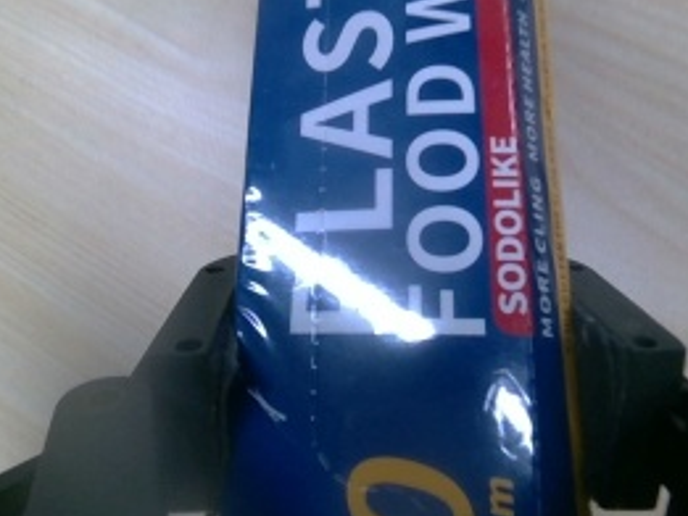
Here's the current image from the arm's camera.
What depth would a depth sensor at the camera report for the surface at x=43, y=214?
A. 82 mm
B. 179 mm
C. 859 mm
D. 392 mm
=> B
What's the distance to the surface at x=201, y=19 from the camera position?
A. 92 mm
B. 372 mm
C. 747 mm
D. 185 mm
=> D
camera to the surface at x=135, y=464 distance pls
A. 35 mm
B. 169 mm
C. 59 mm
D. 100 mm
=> C
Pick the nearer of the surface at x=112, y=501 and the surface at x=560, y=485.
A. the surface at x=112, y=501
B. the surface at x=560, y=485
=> A
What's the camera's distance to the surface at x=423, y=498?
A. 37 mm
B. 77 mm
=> B
